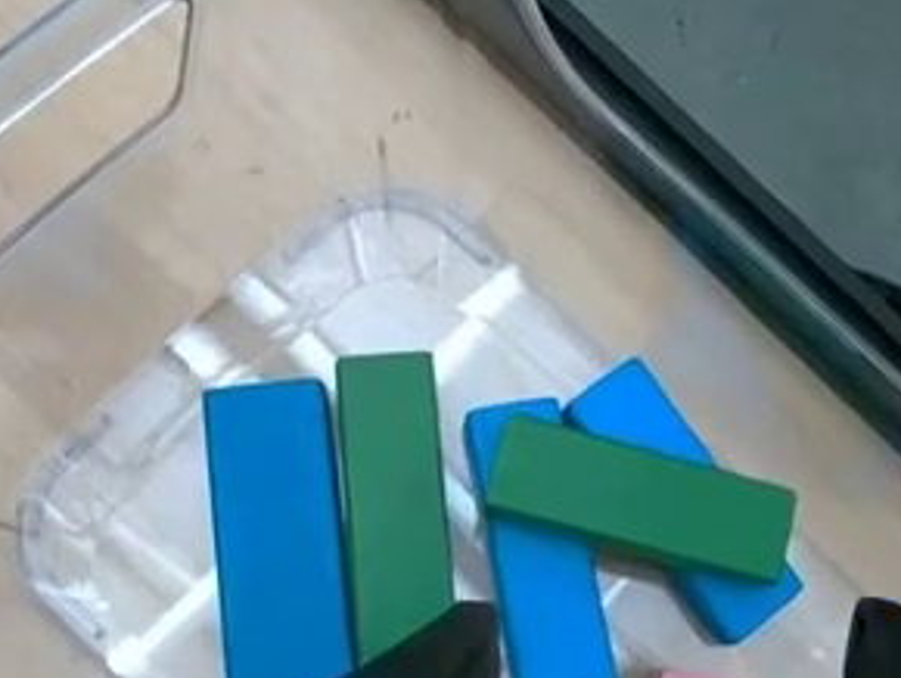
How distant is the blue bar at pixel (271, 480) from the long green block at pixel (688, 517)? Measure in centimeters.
about 10.0 centimeters
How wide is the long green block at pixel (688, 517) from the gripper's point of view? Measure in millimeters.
about 25 millimeters
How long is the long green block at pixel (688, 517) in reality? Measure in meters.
about 0.073 meters
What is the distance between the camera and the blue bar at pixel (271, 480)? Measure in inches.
about 9.5 inches
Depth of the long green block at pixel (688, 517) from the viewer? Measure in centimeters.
about 24.2 centimeters
